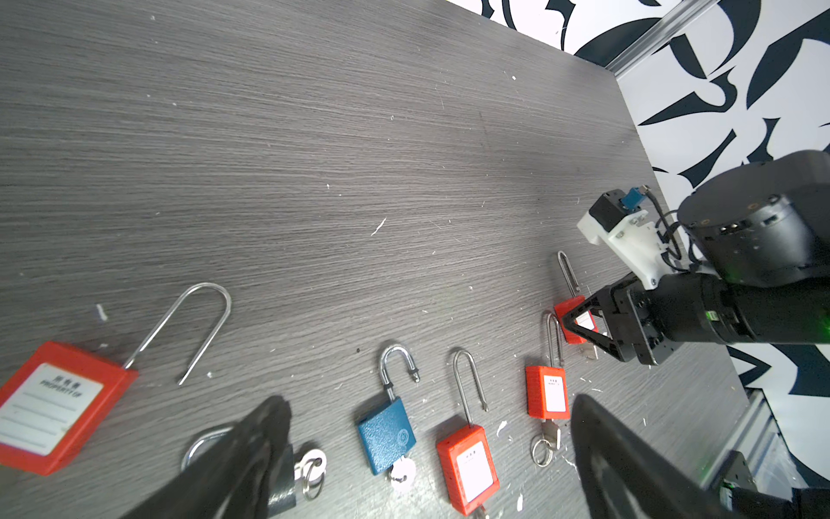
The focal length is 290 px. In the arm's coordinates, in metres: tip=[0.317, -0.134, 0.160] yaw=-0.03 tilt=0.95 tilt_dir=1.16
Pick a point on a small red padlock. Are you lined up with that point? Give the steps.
Small red padlock: pixel (549, 406)
Spot straight below the gripper: (329, 393)
Error right in the picture ~ 0.211 m
Error up in the picture ~ -0.016 m
Picture right, in the arm's axes = (cos(yaw), sin(yaw)) = (cos(-0.03), sin(-0.03)) = (1.000, -0.030)
Picture up, in the arm's axes = (-sin(yaw), cos(yaw)) = (0.030, 1.000)
Move = error right * picture right + error up * picture up = 0.211 * (1.000, -0.030) + (-0.016) * (0.030, 1.000) = (0.211, -0.022) m
Target = tip + move = (0.317, -0.134) + (0.211, -0.022) = (0.528, -0.156) m
Distance to move = sqrt(0.211**2 + (-0.022)**2) = 0.212 m
Lined up (within 0.02 m)? 0.212 >= 0.02, so no
